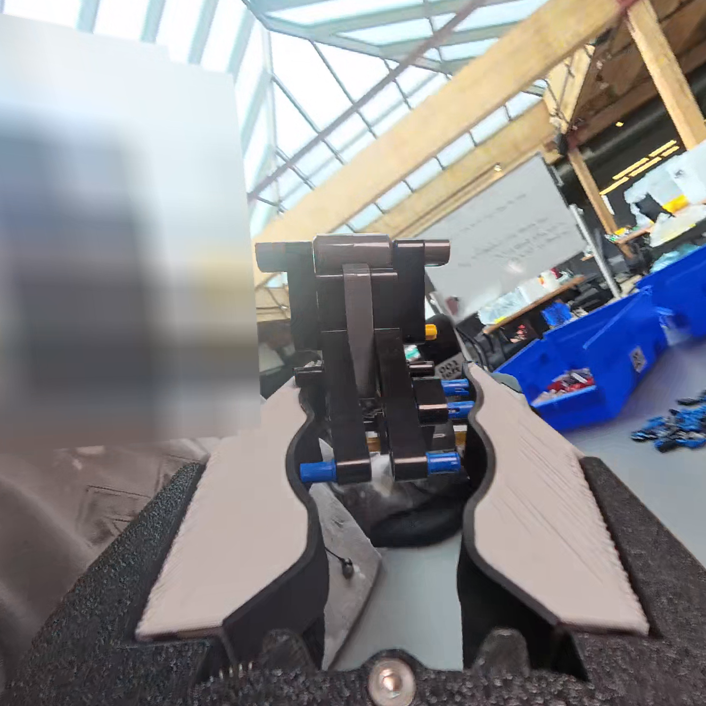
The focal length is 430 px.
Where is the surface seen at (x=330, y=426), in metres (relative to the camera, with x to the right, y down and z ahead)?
(-0.005, 0.019, 0.109)

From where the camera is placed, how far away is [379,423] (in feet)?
0.397

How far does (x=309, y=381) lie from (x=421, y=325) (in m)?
0.040

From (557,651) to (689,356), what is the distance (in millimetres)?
690

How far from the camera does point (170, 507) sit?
81mm

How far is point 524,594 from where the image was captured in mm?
59

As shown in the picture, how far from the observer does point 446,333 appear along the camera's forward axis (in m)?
0.464

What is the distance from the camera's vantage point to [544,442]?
0.302ft

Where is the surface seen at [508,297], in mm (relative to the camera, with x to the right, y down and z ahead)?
(1176, -394, 3174)

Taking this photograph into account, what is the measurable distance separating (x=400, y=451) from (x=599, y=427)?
0.524 m

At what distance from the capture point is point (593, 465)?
0.084 metres

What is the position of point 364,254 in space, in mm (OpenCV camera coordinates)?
(4, -28, 132)

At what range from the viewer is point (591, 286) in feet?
13.371

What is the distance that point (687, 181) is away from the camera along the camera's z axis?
3.858 metres

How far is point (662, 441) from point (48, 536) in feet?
1.735

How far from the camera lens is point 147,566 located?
7.0 cm
